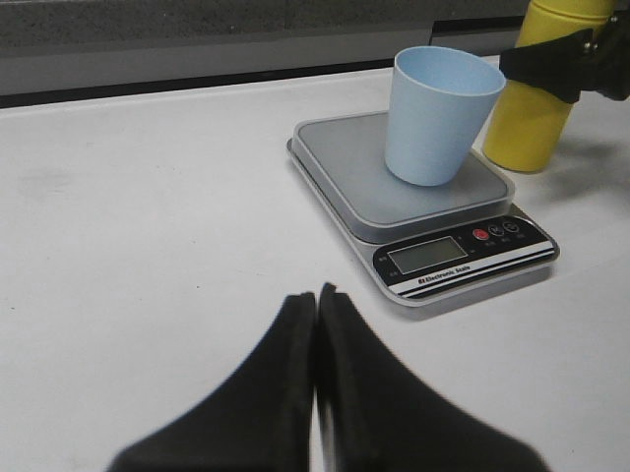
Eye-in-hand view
1. How far should the jaws open to grab the cup (centimeters)?
6.8
2. Can u tell how long the cup is
Give it in centimeters.
10.1
